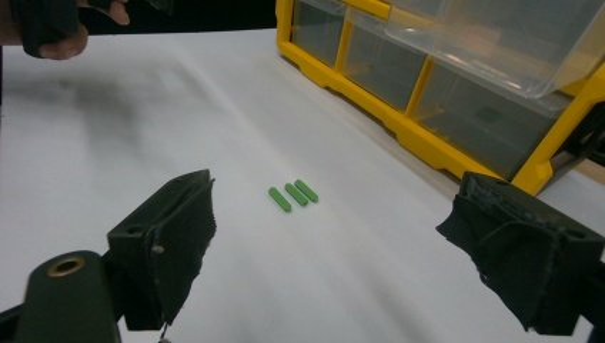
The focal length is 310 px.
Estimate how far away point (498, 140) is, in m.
0.261
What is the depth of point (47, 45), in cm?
26.9
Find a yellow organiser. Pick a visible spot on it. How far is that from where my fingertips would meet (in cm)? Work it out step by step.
Where the fingertips would meet: pixel (326, 194), depth ≈ 11.2 cm
Yellow organiser: pixel (477, 129), depth ≈ 27.4 cm
Forward = object depth - fingertip depth = 27.4 - 11.2 = 16.2 cm
Right of the fingertips ≈ 14.8 cm
Down from the fingertips ≈ -4.6 cm
Straight-line distance = √(forward² + right² + down²) = √(16.2² + 14.8² + (-4.6)²) = 22.4 cm
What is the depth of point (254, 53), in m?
0.481
